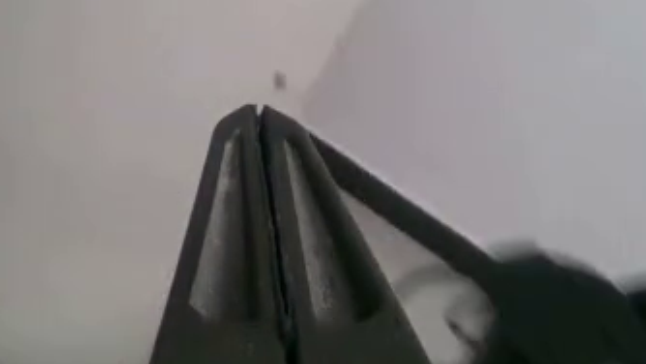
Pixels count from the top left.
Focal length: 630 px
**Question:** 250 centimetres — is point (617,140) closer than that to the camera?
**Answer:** yes

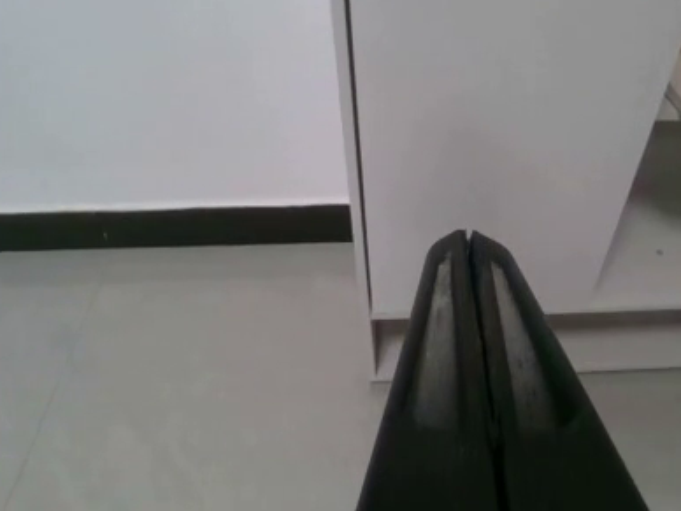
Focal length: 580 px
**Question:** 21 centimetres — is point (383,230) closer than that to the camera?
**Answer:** no

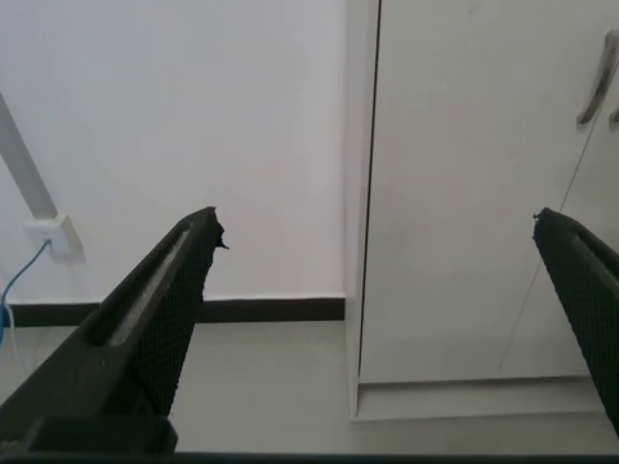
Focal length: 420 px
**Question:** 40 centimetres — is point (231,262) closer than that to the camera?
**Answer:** no

